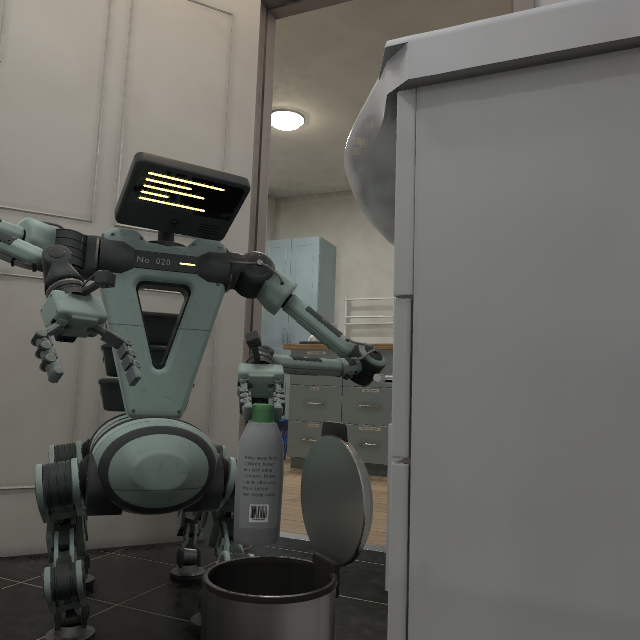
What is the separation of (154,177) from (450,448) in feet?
3.099

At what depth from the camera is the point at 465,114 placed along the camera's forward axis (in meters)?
0.541

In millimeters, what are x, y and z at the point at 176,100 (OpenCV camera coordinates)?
(-499, -763, 2035)

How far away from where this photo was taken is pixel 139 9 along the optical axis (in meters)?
2.003

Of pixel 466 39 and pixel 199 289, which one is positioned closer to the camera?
pixel 466 39

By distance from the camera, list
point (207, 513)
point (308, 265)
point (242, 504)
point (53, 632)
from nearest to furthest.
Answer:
1. point (242, 504)
2. point (53, 632)
3. point (207, 513)
4. point (308, 265)

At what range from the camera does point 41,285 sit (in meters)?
1.779

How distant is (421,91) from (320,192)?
19.323 feet

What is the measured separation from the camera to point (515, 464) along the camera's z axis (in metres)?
0.485

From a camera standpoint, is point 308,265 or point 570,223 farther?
point 308,265

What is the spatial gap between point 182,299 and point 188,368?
2.278 ft

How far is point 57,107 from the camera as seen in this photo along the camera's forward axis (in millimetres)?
1848

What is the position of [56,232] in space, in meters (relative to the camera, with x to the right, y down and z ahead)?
(-0.571, -0.190, 1.270)

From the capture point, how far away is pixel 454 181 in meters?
0.537

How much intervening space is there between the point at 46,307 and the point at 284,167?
4.967 meters

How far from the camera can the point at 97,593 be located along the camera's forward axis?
4.678 ft

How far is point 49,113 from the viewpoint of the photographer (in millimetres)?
1835

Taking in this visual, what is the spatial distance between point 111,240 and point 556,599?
113.0cm

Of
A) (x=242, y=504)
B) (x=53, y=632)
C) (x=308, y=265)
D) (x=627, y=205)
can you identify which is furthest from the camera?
(x=308, y=265)

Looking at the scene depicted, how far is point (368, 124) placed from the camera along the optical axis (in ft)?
2.259

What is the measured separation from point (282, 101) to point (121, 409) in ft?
11.219

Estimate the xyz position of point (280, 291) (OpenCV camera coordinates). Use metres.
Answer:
(-0.095, -0.068, 1.406)

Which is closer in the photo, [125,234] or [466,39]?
[466,39]
